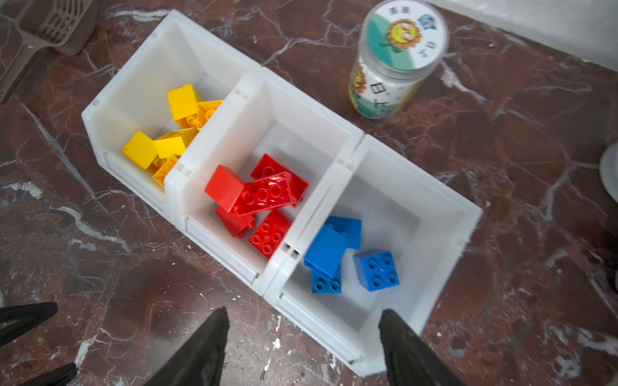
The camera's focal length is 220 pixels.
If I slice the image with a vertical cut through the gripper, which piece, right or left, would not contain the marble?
Left.
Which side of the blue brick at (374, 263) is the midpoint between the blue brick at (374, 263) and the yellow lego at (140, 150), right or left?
Left.
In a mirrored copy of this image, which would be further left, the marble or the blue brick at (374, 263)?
The marble.
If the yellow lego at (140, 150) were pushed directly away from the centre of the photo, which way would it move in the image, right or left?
Left.
